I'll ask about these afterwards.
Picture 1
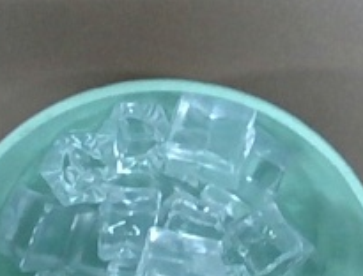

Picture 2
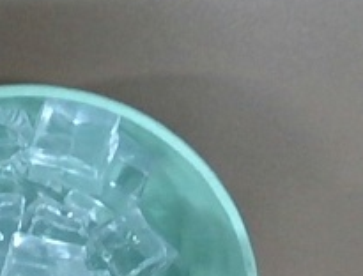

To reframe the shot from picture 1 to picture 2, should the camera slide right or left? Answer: right
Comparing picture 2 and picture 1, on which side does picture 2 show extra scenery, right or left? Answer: right
